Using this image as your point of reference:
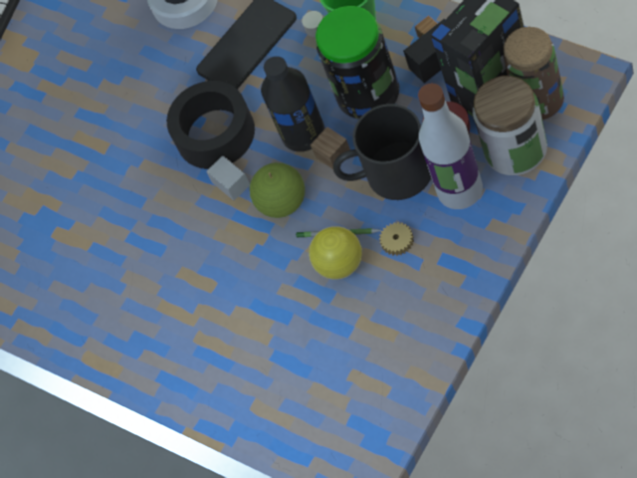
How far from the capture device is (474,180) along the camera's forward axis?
2521 millimetres

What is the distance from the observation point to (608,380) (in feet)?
10.804

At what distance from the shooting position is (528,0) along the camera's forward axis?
12.098 ft

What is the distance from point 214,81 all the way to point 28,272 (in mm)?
358

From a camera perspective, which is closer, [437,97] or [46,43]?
[437,97]

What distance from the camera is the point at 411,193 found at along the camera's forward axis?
2.575 m

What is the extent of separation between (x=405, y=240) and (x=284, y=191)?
6.64 inches

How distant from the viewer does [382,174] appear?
8.300 feet

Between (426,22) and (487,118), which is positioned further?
(426,22)

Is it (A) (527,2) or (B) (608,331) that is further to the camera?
(A) (527,2)

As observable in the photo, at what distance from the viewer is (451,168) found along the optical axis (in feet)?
8.103

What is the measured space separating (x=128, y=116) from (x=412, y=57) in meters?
0.408

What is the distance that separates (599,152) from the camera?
3502 mm

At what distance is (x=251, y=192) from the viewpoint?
257.9 cm

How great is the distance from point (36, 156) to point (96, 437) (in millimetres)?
629

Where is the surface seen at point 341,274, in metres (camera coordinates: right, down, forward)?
(0.030, 0.045, 2.510)

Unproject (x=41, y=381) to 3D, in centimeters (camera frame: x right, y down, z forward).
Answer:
(-30.1, 15.5, 215.7)
